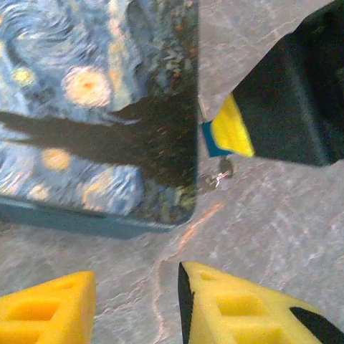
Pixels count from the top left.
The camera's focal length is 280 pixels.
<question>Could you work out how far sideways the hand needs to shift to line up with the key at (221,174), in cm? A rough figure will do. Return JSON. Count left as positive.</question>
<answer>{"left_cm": -7}</answer>
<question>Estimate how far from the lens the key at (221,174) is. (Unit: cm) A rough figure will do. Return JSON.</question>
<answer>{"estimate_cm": 24}</answer>
